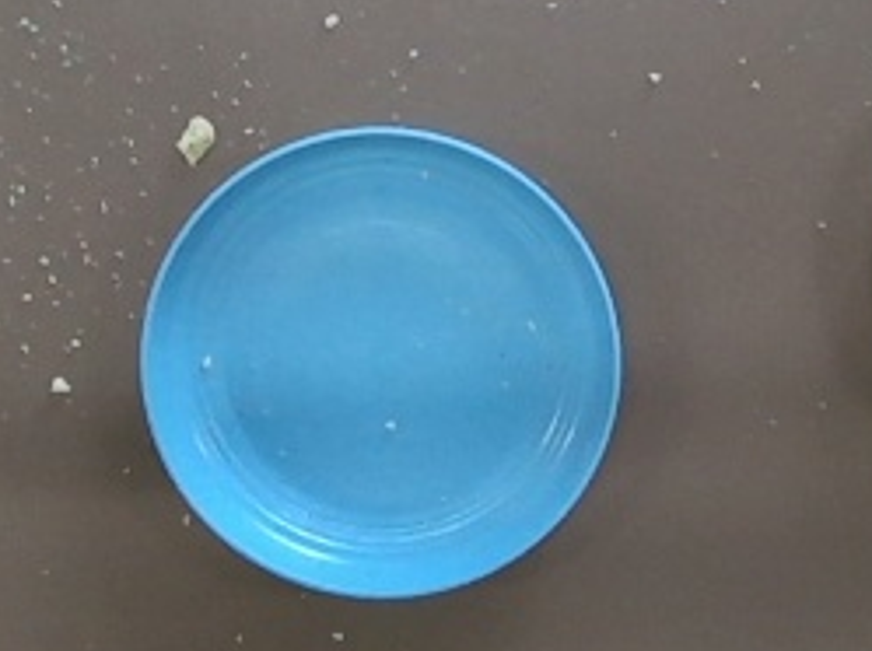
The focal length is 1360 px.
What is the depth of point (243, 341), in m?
0.576
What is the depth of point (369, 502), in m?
0.586
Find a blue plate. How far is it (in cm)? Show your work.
Pixel: (379, 344)
Edge pixels: (145, 362), (618, 362)
Span in pixels = 618 − 145 = 473 px
True span ≈ 19.7 cm
Depth = focal length × true span / span in pixels = 1360 × 19.7 / 473 = 56.6 cm
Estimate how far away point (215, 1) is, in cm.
56.5
